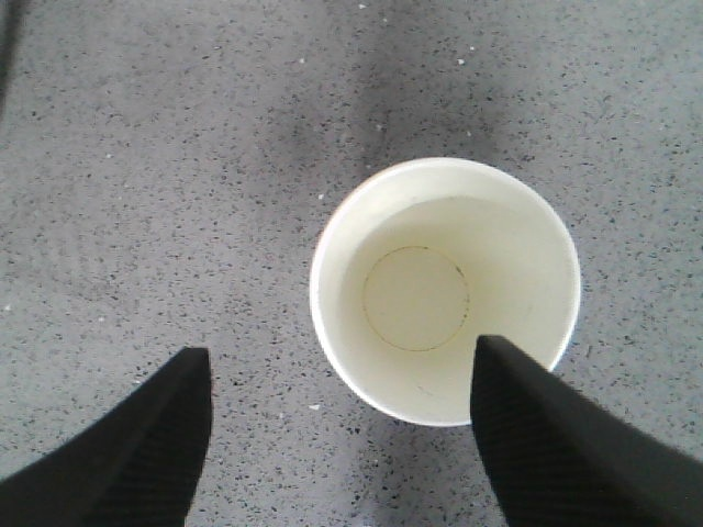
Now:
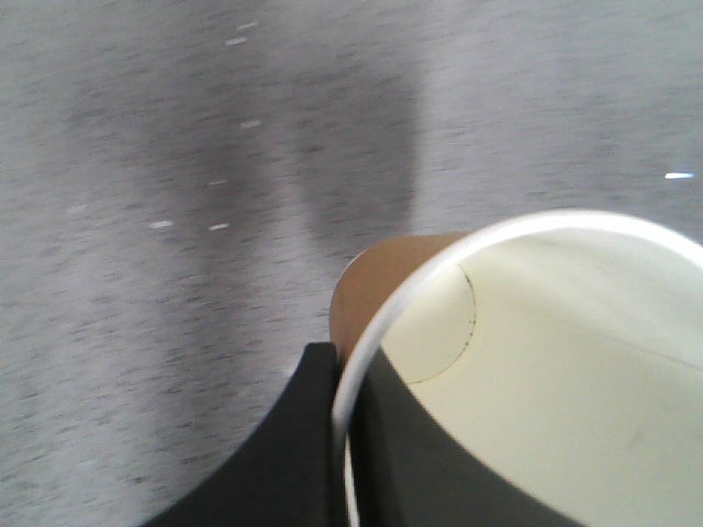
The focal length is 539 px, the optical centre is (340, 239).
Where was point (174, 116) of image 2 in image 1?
[415, 122]
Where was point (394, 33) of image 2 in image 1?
[631, 51]
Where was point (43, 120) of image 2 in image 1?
[312, 120]
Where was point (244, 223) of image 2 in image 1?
hidden
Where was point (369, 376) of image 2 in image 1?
on the gripper
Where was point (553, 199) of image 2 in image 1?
out of view
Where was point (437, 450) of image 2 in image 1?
on the gripper
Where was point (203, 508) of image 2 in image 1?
on the gripper
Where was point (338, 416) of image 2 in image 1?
moved
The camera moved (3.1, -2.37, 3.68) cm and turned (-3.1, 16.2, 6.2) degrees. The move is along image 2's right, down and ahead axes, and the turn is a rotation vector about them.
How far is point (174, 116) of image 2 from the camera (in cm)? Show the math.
In image 1: (415, 122)
Lens distortion: small
Corrected for the turn = (415, 122) rotated by (3.1, -16.2, -6.2) degrees = (247, 91)
Shift in x = 247 − 174 = 73 px
Pixels from centre = 247 − 340 = -93 px
Depth = (focal length × move right − pixels from centre × move ahead) / shift = (539 × 3.1 − (-93) × 3.68) / 73 = (1670.9 − (-342.24)) / 73 = 2013.14 / 73 = 27.6 cm
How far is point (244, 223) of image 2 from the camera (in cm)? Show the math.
In image 1: hidden, so can't triangulate
Estimated depth ≈ 28.4 cm
